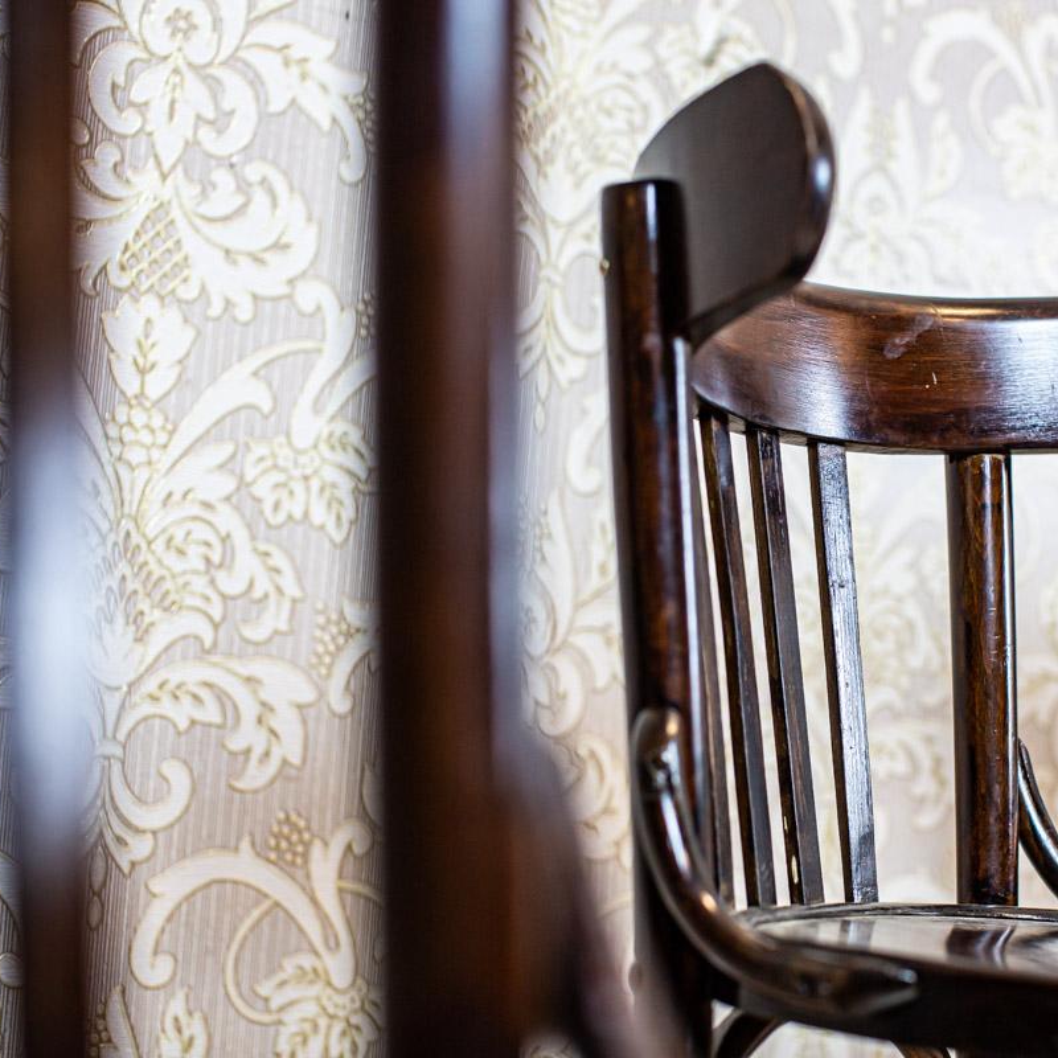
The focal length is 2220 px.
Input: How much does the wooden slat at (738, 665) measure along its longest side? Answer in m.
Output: 0.27
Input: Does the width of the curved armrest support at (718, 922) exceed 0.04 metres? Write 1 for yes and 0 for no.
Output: 0
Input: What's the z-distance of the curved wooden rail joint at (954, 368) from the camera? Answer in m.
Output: 1.32
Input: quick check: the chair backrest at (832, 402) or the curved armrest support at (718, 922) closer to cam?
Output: curved armrest support
